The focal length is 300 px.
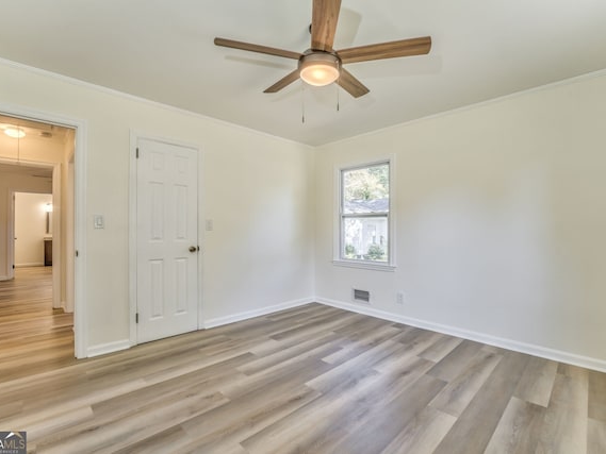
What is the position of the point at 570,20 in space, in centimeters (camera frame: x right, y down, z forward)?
(169, -131, 193)

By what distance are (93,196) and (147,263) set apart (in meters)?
0.82

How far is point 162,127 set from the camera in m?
3.21

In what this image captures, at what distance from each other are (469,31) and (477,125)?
1388 mm

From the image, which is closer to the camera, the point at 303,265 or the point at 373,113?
the point at 373,113

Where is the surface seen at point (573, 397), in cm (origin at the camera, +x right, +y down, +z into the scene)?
(190, 120, 214)

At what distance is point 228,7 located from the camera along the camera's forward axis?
72.0 inches

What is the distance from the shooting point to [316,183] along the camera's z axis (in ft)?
15.9

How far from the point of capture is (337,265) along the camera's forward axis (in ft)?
14.9

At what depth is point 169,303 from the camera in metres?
3.25

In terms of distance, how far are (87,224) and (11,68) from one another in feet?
4.47

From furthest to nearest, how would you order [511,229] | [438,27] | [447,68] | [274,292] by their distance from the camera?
[274,292] > [511,229] > [447,68] > [438,27]

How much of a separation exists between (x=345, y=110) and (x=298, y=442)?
3.04 meters

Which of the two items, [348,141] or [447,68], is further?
[348,141]

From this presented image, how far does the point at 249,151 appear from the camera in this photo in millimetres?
3995

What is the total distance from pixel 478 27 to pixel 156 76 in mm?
2514

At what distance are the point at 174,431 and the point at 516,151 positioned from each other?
3.61 meters

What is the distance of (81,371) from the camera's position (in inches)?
95.8

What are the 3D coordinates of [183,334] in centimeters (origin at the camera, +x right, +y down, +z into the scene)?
(-133, 119, 332)

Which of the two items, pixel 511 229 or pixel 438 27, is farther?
pixel 511 229

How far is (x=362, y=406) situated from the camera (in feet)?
6.60

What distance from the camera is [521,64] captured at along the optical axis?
2427 millimetres

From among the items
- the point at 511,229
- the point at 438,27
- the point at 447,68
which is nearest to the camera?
the point at 438,27
